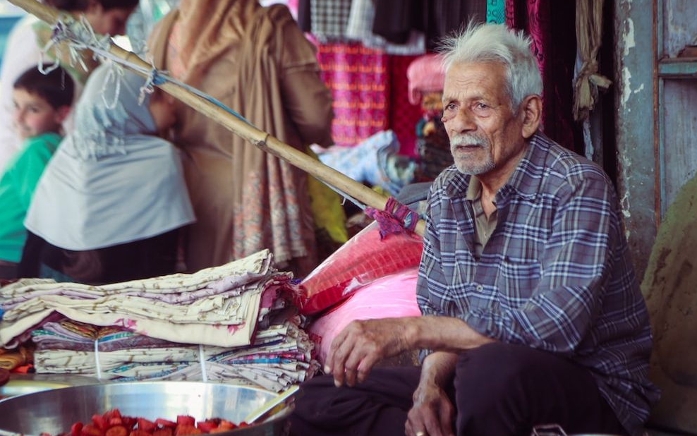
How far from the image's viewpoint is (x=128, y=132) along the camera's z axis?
15.6 feet

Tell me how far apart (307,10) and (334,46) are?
541 millimetres

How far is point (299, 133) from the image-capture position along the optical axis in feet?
16.3

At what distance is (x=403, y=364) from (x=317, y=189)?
6.64ft

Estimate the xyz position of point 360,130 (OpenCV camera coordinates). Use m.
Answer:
(0.10, -0.70, 7.59)

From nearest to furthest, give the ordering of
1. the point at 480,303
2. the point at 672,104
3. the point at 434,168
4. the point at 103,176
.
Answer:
the point at 480,303, the point at 672,104, the point at 103,176, the point at 434,168

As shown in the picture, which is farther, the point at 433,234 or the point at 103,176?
the point at 103,176

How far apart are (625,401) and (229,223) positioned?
2953mm

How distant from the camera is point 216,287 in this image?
9.87ft

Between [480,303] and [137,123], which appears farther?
[137,123]

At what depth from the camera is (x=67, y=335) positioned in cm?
304

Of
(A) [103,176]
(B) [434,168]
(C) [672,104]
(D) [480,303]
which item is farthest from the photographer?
(B) [434,168]

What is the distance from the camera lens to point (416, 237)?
3369 mm

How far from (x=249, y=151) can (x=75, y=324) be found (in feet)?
6.20

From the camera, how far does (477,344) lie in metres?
2.22

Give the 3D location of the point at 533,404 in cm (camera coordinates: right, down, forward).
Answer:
(42, 42, 213)

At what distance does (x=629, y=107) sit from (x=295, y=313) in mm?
1341

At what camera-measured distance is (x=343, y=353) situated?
216 centimetres

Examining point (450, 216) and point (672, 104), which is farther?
point (672, 104)

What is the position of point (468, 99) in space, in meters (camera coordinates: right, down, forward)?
(0.32, -0.32, 2.53)

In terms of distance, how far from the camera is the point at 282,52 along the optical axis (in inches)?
190

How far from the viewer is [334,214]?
16.6 feet

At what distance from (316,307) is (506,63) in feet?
3.85
